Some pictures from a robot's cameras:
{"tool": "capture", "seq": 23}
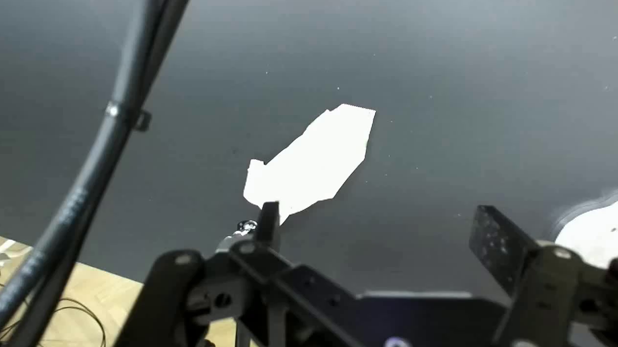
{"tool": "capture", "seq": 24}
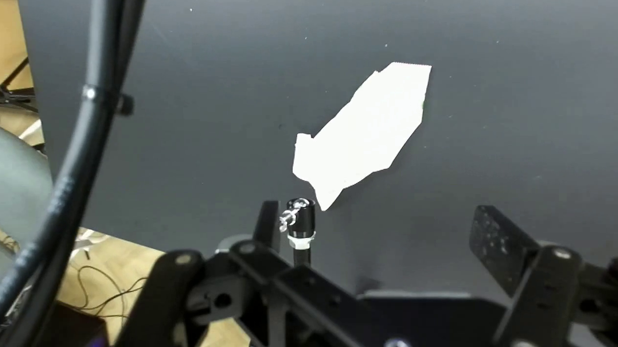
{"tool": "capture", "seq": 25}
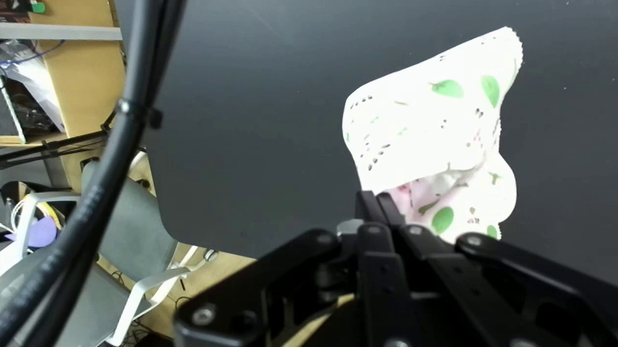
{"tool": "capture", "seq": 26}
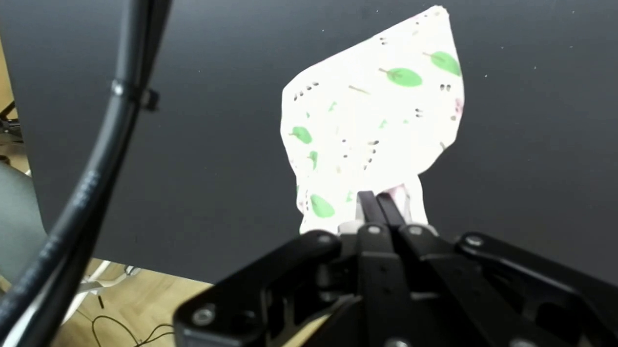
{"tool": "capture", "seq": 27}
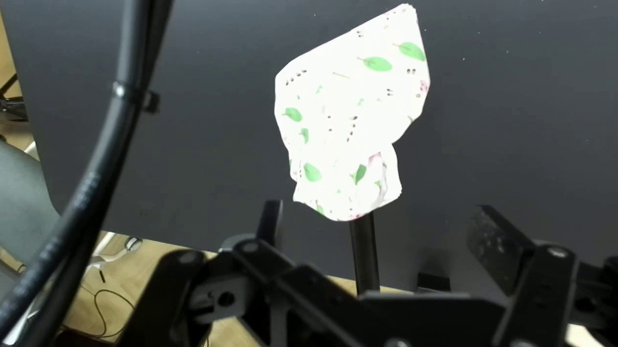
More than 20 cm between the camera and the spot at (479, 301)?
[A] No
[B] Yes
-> A
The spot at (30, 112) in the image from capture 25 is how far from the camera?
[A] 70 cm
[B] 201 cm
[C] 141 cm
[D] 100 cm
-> C
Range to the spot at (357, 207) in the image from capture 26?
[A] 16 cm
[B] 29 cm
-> A
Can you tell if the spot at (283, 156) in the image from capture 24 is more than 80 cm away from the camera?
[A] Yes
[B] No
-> B
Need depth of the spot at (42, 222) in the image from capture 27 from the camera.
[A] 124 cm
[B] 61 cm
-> A
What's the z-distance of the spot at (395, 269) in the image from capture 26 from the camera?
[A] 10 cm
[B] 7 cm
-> A
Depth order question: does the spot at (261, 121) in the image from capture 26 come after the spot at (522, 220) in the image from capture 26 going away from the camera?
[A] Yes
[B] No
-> A
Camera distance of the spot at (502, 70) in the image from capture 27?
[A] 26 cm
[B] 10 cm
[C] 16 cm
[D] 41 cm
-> D
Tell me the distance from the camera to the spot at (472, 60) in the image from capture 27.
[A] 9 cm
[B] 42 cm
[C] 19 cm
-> B
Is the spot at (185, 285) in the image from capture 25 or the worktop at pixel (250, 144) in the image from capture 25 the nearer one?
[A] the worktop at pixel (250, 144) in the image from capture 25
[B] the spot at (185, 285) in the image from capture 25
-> A
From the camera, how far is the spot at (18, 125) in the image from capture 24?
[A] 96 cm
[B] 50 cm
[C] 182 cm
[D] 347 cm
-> C
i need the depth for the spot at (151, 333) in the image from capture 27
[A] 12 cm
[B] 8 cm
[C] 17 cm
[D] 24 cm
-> B
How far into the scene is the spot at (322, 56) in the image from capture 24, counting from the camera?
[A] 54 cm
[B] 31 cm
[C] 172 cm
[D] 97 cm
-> A
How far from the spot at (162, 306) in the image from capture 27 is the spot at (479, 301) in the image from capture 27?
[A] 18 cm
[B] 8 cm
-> B
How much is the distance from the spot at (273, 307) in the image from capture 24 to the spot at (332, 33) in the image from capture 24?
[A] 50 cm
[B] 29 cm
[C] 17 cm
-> A
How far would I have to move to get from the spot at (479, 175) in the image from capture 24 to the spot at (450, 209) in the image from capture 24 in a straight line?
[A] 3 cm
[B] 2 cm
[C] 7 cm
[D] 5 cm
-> C
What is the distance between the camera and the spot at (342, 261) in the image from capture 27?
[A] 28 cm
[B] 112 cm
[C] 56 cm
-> C
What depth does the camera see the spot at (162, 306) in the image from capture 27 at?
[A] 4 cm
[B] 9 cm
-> B
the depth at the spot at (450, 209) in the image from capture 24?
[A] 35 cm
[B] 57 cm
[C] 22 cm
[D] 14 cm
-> B
